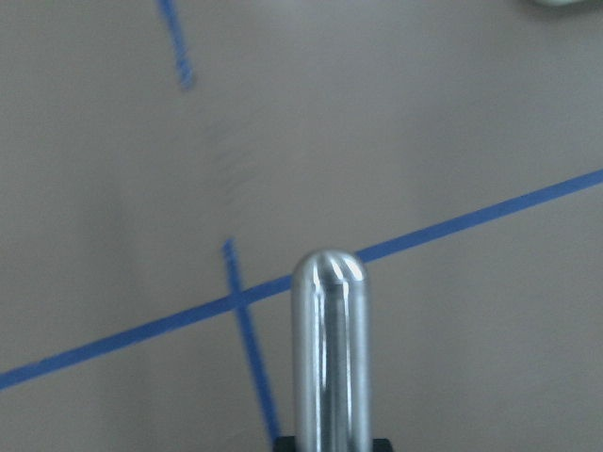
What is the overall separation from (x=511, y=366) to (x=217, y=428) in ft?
0.714

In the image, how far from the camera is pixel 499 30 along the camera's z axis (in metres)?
0.352

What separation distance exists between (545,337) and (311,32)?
0.962ft

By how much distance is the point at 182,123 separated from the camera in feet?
1.040

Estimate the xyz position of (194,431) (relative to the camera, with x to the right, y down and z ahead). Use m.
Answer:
(-0.073, 0.138, 0.296)

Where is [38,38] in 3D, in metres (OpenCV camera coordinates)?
(-0.190, -0.137, 0.314)

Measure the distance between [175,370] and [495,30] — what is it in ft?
1.169

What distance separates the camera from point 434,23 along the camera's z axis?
1.138 feet

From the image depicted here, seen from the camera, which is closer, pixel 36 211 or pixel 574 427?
pixel 36 211

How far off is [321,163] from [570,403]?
0.259 m

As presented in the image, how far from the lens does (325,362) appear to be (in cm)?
14.1

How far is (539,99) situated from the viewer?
35.1 cm

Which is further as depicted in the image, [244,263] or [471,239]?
[471,239]

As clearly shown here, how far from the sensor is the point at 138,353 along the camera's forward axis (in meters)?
0.298

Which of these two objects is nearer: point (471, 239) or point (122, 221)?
point (122, 221)

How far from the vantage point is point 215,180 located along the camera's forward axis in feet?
1.036

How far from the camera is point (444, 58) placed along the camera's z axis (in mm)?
345

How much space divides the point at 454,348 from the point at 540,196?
0.138 m

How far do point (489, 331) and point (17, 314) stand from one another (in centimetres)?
33.3

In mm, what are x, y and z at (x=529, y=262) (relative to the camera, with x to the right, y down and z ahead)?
(175, 26, 336)

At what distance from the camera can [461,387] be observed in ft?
1.042
